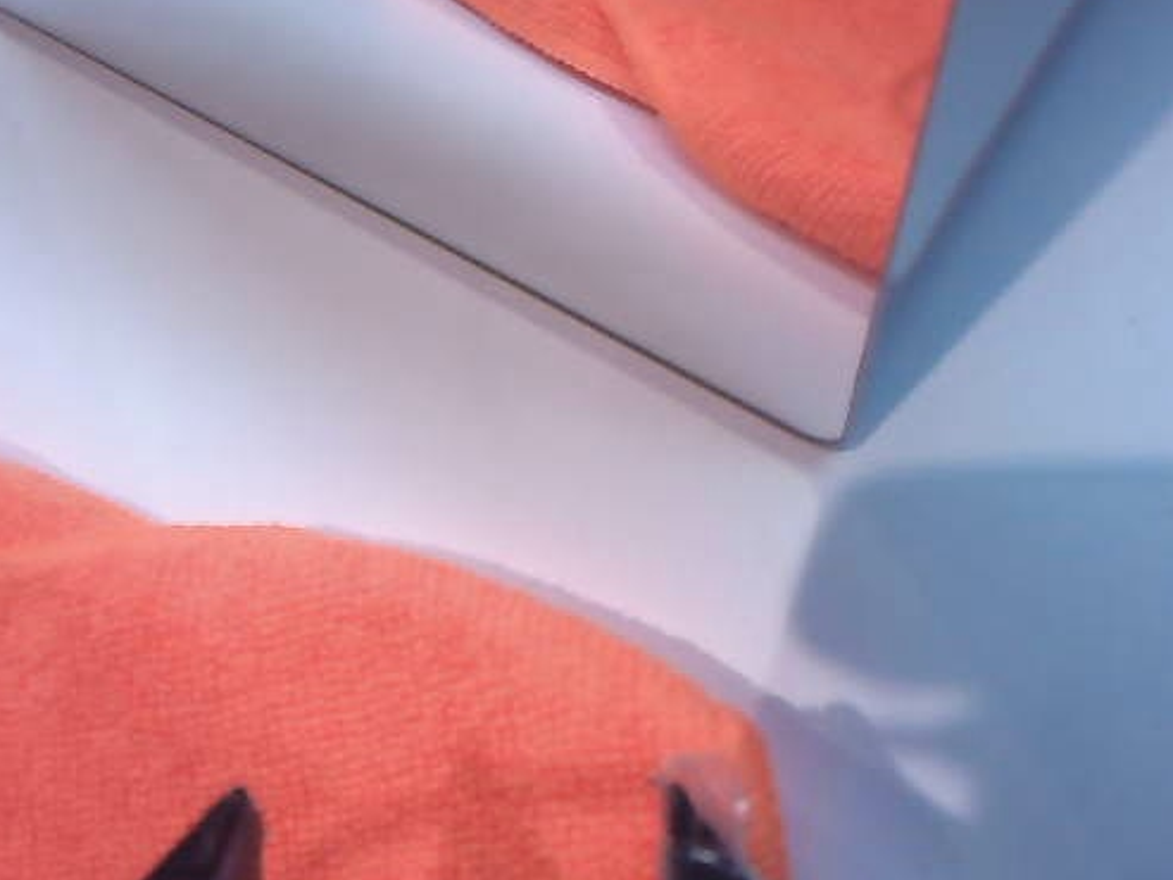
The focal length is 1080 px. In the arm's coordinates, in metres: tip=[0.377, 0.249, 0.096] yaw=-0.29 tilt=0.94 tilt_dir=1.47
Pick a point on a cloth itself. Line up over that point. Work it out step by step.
Cloth itself: pixel (41, 671)
Spot straight below the gripper: (564, 806)
Error right in the image ≈ -0.079 m
Error up in the image ≈ 0.016 m
Image right, in the arm's axes = (cos(yaw), sin(yaw)) = (cos(-0.29), sin(-0.29)) = (0.958, -0.286)
Image up, in the arm's axes = (-sin(yaw), cos(yaw)) = (0.286, 0.958)
Move = error right × image right + error up × image up = -0.079 × (0.958, -0.286) + 0.016 × (0.286, 0.958) = (-0.071, 0.038) m
New position = tip + move = (0.377, 0.249) + (-0.071, 0.038) = (0.306, 0.287) m
Length of the move = √((-0.071)² + 0.038²) = 0.081 m
Lined up before the move (within 0.02 m)? 0.081 ≥ 0.02, so no
